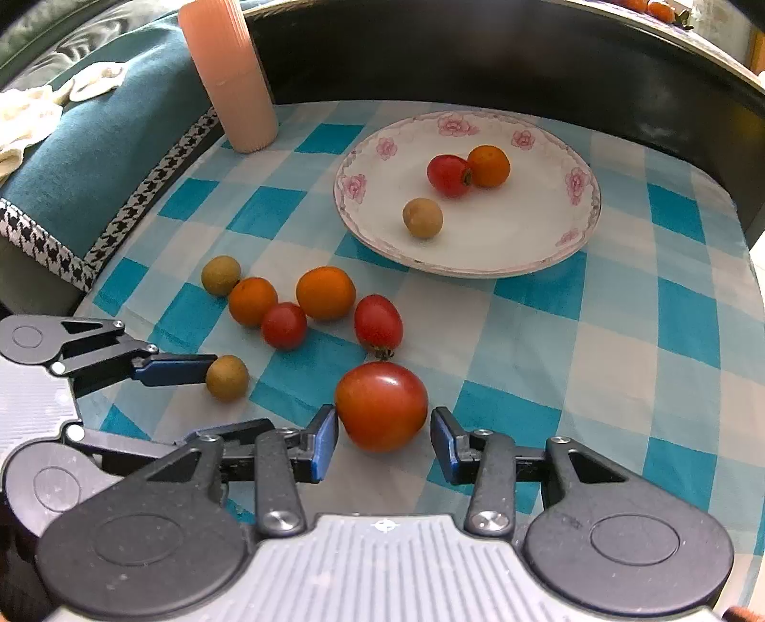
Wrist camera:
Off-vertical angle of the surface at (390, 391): 71 degrees
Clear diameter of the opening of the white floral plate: 17.4 centimetres
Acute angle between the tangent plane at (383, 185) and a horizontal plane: 22 degrees
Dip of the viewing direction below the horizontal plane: 57 degrees
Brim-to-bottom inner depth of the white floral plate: 2.8 centimetres
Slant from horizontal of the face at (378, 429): 43 degrees
